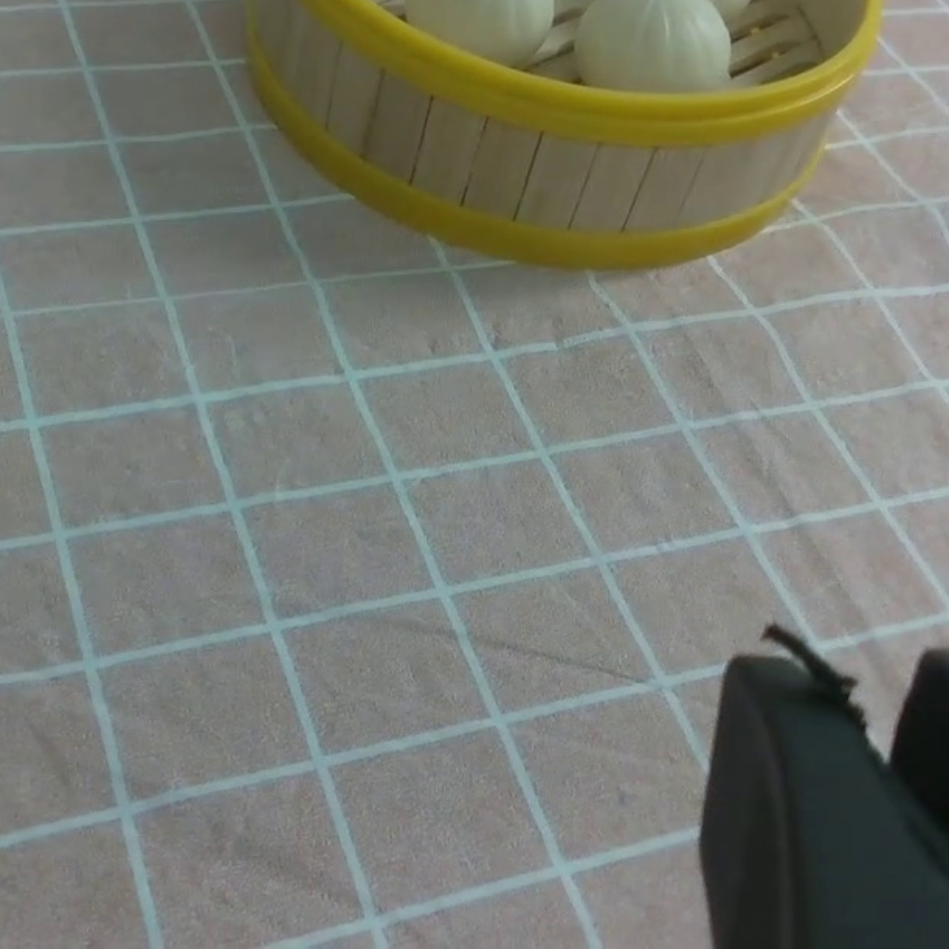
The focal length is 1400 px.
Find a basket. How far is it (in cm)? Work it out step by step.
Position in the image: (551, 171)
Endpoints: (248, 50), (872, 50)
Span in the image = 872 - 248 = 624 px
Actual span ≈ 21.5 cm
Distance from the camera = focal length * actual span / span in the image = 1400 * 21.5 / 624 = 48.2 cm
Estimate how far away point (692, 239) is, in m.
0.49
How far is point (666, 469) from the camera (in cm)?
43.4
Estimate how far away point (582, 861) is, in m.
0.34
